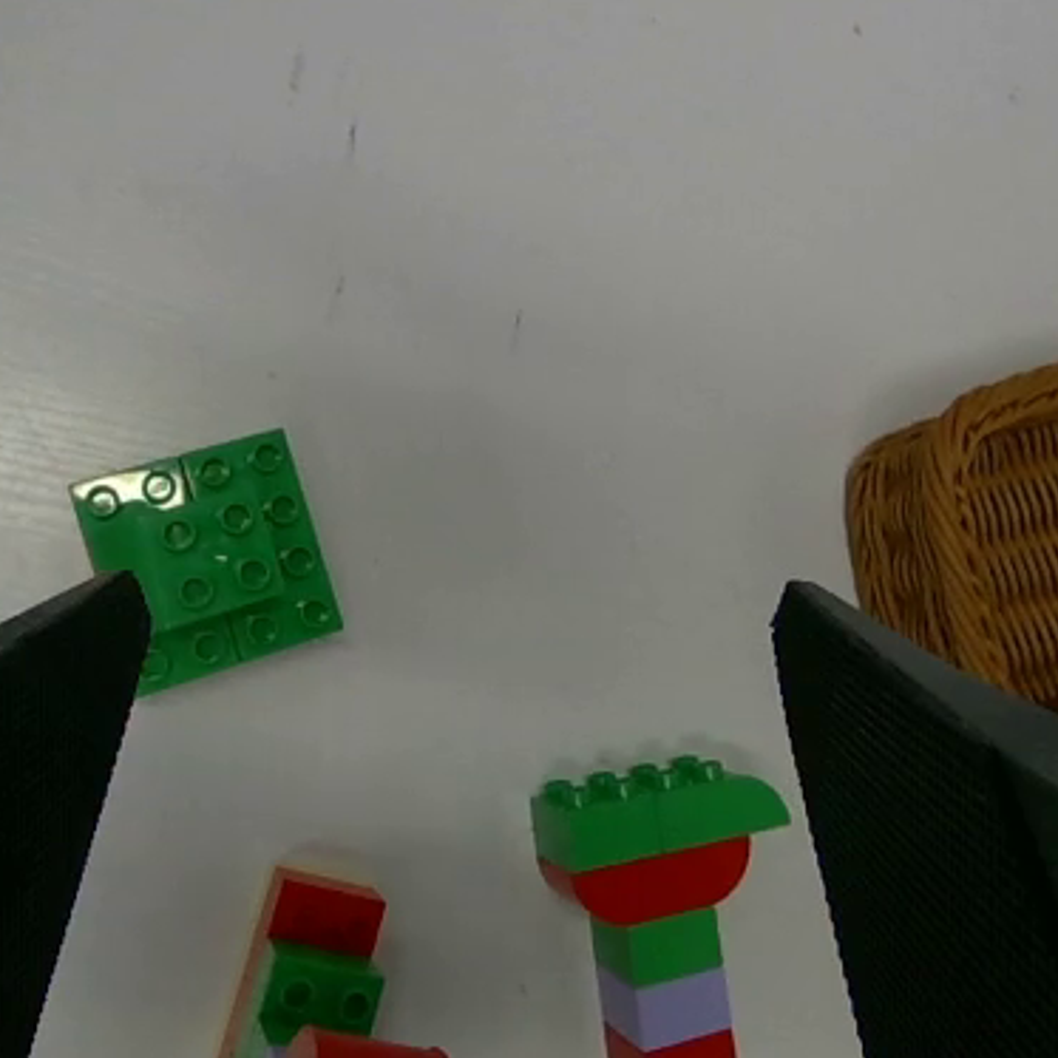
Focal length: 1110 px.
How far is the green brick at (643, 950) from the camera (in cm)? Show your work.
Actual span ≈ 3.9 cm
Endpoints: (597, 955), (718, 942)
Span in pixels = √((718 − 597)² + (955 − 942)²) = 122 px
Depth = focal length × actual span / span in pixels = 1110 × 3.9 / 122 = 35.5 cm
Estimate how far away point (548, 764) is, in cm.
37.5
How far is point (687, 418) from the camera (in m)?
0.410
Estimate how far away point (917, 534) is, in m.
0.380
